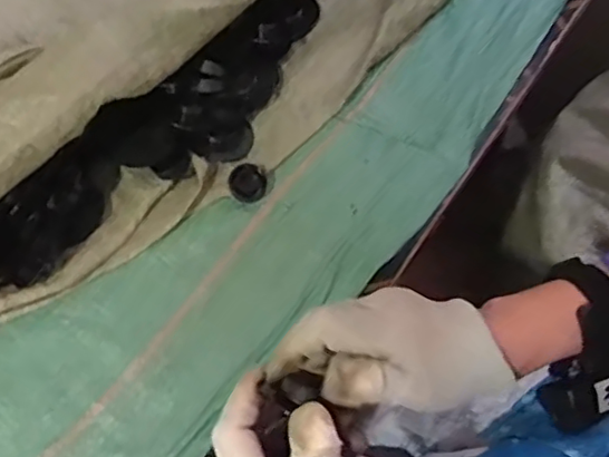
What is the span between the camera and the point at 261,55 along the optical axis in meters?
0.540

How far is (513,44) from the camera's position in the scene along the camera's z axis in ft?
1.766

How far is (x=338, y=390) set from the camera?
1.174ft

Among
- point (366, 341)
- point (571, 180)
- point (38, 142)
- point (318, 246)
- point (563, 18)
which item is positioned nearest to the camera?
point (366, 341)

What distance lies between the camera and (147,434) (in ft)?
1.448

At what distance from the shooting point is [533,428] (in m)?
0.433

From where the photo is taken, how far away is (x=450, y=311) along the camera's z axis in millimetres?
384

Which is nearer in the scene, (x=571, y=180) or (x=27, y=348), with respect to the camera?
(x=27, y=348)

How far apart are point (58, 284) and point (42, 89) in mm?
133

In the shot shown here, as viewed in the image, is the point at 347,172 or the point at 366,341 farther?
the point at 347,172

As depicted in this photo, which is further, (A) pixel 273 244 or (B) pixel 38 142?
(A) pixel 273 244

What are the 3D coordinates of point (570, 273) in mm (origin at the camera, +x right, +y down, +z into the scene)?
(160, 27, 409)

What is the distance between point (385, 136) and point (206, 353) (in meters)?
0.207

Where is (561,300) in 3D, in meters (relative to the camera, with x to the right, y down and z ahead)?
(0.151, 0.042, 0.399)

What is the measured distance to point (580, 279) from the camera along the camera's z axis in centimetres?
40.3

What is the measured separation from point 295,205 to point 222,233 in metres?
0.057

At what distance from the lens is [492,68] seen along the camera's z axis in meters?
0.531

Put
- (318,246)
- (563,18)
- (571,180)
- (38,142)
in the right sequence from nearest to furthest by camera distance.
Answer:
(38,142) → (318,246) → (563,18) → (571,180)

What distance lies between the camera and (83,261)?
1.589ft

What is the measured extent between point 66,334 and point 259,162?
0.614ft

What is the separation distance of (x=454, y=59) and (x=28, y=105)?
0.315 meters

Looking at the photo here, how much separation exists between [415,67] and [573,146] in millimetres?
208

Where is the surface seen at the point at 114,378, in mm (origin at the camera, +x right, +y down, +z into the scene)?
(-128, 101, 461)
